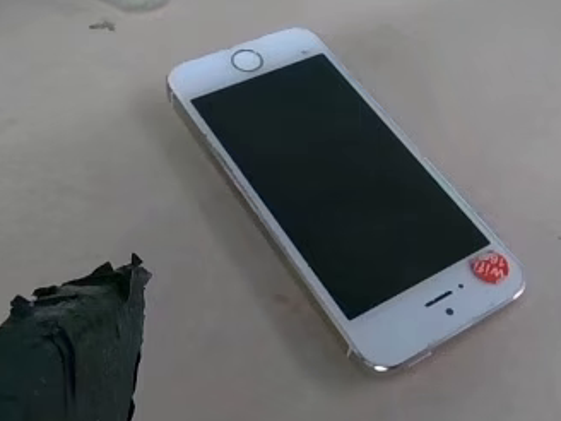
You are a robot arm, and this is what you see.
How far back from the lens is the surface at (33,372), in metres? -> Approx. 0.067 metres.
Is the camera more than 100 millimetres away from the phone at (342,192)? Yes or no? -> Yes.
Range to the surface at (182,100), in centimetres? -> Approx. 20.0 centimetres.
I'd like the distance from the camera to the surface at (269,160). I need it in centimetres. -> Approx. 18.8 centimetres.
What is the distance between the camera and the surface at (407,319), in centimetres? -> Approx. 16.2 centimetres.
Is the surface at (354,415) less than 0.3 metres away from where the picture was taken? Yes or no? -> Yes.
